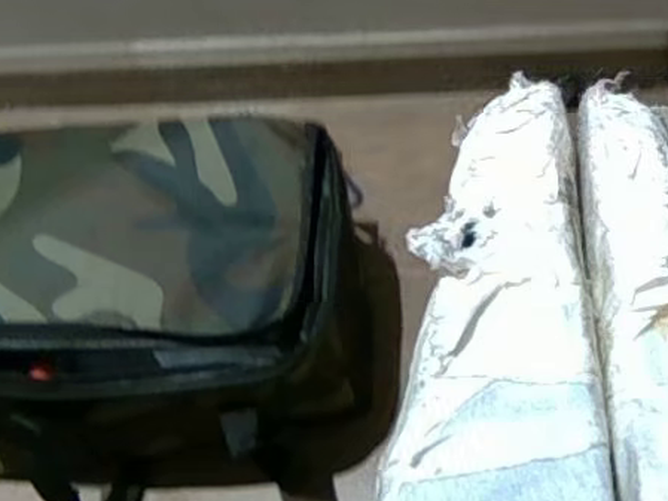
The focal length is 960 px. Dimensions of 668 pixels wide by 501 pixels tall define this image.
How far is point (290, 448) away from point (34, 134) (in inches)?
12.21

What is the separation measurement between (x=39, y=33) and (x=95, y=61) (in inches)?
2.22

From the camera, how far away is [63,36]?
3.156 feet

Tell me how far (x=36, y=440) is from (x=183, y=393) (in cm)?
13.6

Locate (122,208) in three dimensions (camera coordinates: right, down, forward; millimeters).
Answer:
(-146, -31, 717)

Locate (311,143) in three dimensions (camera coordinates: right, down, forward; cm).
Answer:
(-1.4, -8.1, 73.1)

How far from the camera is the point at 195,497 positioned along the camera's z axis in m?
0.784

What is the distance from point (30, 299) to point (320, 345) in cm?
19.8

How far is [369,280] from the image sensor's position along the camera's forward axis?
0.861 metres

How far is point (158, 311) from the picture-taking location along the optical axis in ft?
2.239

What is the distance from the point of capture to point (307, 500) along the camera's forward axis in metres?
0.765

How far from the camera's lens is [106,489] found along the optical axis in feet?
2.631

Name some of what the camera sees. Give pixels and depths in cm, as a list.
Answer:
- bag (97,232): 71.1 cm

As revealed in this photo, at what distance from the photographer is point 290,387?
26.76 inches

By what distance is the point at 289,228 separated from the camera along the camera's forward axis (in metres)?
0.700

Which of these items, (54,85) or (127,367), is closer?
(127,367)

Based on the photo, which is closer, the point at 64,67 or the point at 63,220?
the point at 63,220
